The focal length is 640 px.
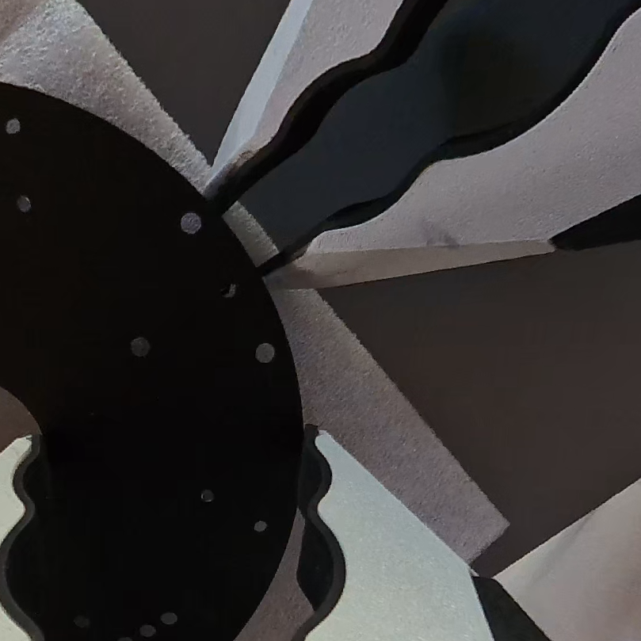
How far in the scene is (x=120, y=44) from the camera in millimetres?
160

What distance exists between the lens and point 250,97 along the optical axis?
14.9 cm

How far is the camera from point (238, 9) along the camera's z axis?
0.167 metres

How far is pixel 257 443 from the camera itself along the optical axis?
14.7 cm

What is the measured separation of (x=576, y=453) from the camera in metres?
0.188

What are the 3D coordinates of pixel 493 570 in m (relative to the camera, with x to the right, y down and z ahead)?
(0.047, 0.072, 0.181)

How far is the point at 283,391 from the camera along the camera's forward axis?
149 mm

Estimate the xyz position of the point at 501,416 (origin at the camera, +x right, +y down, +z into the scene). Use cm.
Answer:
(4.5, 2.9, 18.2)

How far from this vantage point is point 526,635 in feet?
0.268

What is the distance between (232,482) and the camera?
0.478 feet

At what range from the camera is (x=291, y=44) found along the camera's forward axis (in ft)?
0.448
